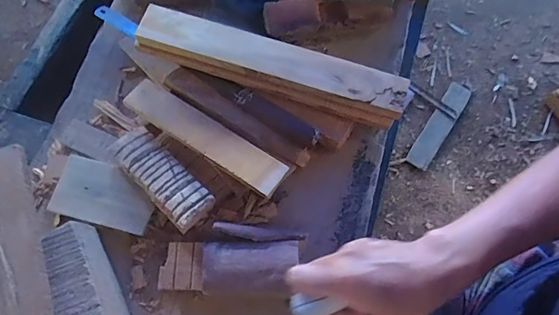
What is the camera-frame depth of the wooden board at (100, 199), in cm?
47.5
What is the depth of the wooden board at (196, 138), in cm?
46.8
